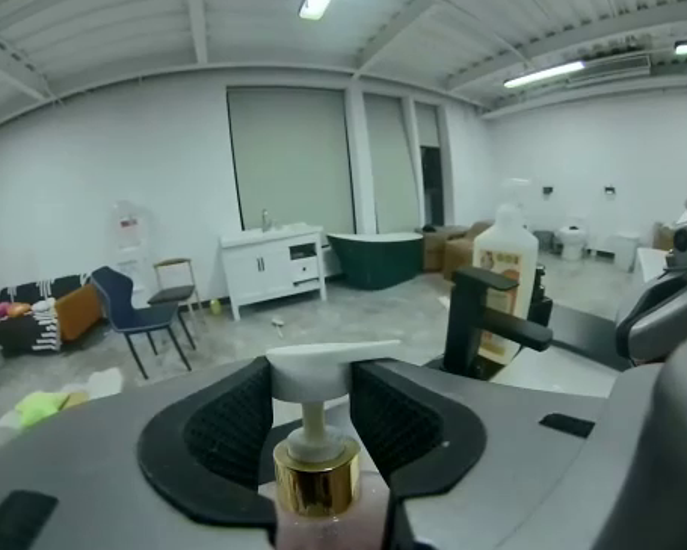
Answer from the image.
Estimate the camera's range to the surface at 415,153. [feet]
10.7ft

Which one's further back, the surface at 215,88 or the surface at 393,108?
The surface at 393,108

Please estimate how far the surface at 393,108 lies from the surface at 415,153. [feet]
2.6ft

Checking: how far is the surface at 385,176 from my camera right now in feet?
10.6ft

